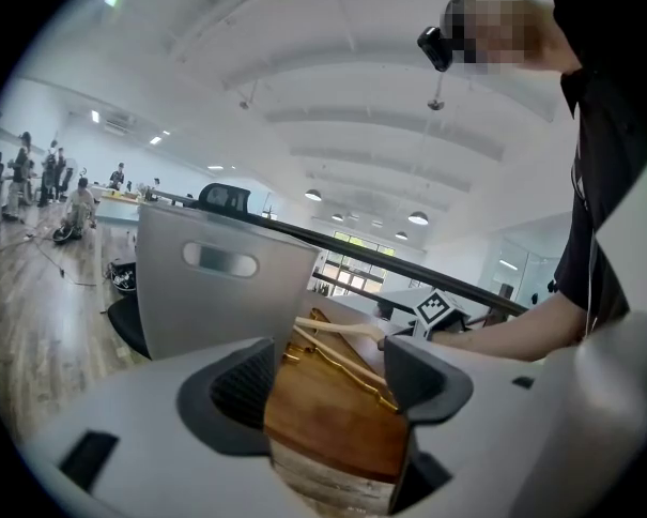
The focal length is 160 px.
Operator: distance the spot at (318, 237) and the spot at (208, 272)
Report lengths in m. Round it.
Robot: Roughly 0.77 m.
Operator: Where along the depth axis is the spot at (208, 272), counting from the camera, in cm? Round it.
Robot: Its depth is about 16 cm.
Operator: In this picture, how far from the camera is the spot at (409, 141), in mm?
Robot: Approximately 2764 mm.
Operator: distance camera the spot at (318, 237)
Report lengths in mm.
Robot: It's roughly 911 mm from the lens.
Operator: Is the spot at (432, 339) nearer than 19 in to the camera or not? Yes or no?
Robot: Yes.
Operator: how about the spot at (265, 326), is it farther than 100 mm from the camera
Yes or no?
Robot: Yes.
